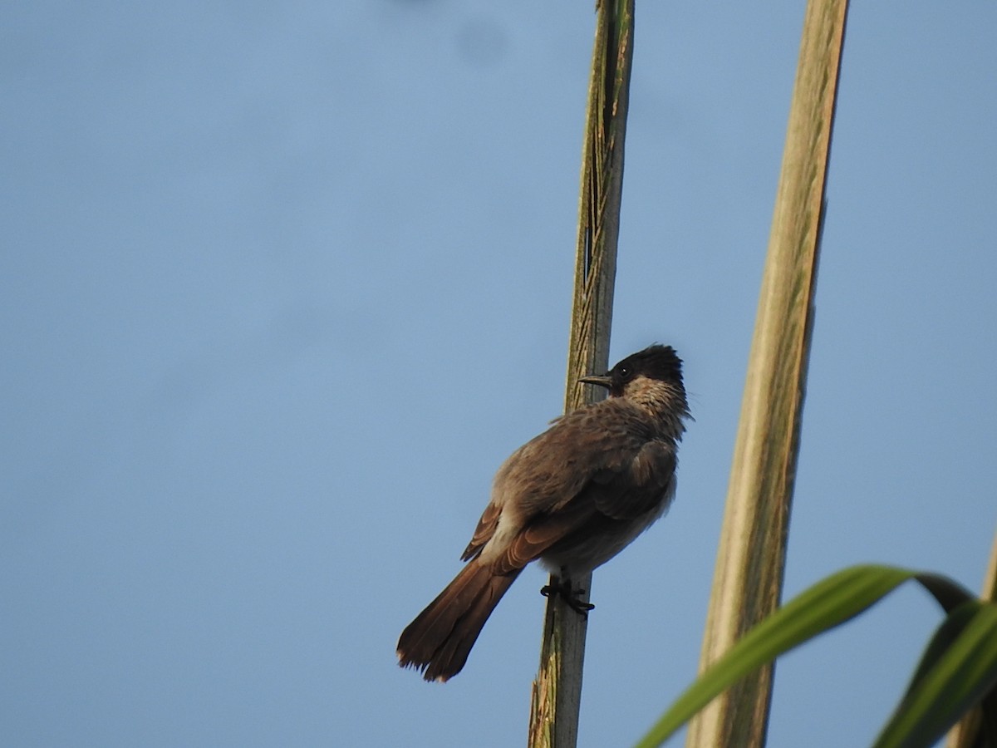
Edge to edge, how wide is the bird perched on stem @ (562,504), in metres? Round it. Approx. 0.06 metres
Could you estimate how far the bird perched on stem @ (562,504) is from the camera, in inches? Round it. Approx. 29 inches
